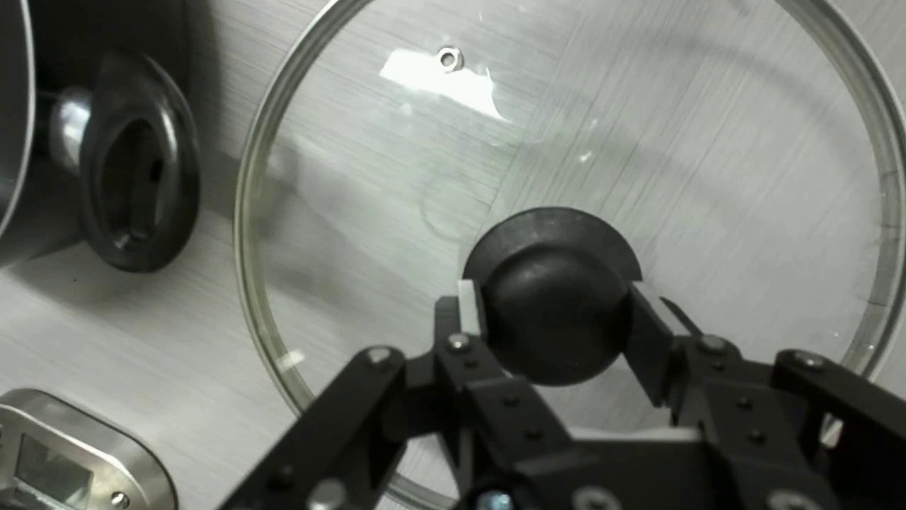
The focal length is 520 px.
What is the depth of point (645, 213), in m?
0.26
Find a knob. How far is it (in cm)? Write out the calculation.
Position in the image: (555, 290)
Edge pixels: (529, 209), (590, 378)
Span in the image = √((590 - 529)² + (378 - 209)²) = 180 px
Actual span ≈ 5.8 cm
Depth = focal length · actual span / span in the image = 520 · 5.8 / 180 = 16.8 cm
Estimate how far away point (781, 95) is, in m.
0.23
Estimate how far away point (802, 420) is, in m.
0.12
